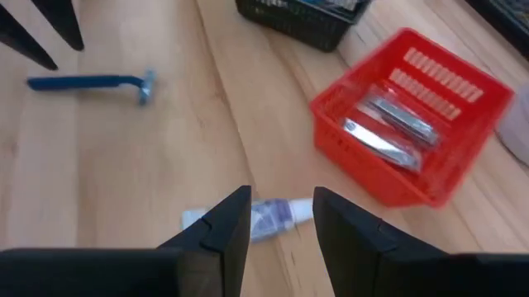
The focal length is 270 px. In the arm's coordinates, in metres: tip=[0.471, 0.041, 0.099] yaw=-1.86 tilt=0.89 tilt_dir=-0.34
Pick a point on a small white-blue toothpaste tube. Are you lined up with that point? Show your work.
Small white-blue toothpaste tube: pixel (258, 219)
Where the gripper would land if lowered straight down: (267, 245)
Gap right in the image ≈ -0.008 m
Gap up in the image ≈ 0.015 m
Image right, in the arm's axes = (cos(yaw), sin(yaw)) = (cos(-1.86), sin(-1.86)) = (-0.285, -0.958)
Image up, in the arm's axes = (-sin(yaw), cos(yaw)) = (0.958, -0.285)
Move = gap right × image right + gap up × image up = -0.008 × (-0.285, -0.958) + 0.015 × (0.958, -0.285) = (0.017, 0.003) m
Goal = tip + move = (0.471, 0.041) + (0.017, 0.003) = (0.488, 0.044) m
Distance to move = √(0.017² + 0.003²) = 0.017 m
Lined up (within 0.02 m)? 0.017 < 0.02, so yes
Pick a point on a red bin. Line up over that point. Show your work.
Red bin: pixel (406, 131)
Where the gripper would land if lowered straight down: (267, 245)
Gap right in the image ≈ 0.135 m
Gap up in the image ≈ 0.106 m
Image right, in the arm's axes = (cos(yaw), sin(yaw)) = (cos(-1.86), sin(-1.86)) = (-0.285, -0.958)
Image up, in the arm's axes = (-sin(yaw), cos(yaw)) = (0.958, -0.285)
Move = gap right × image right + gap up × image up = 0.135 × (-0.285, -0.958) + 0.106 × (0.958, -0.285) = (0.063, -0.160) m
Goal = tip + move = (0.471, 0.041) + (0.063, -0.160) = (0.534, -0.119) m
Distance to move = √(0.063² + (-0.160)²) = 0.172 m
Lined up before moving (within 0.02 m)? 0.172 ≥ 0.02, so no
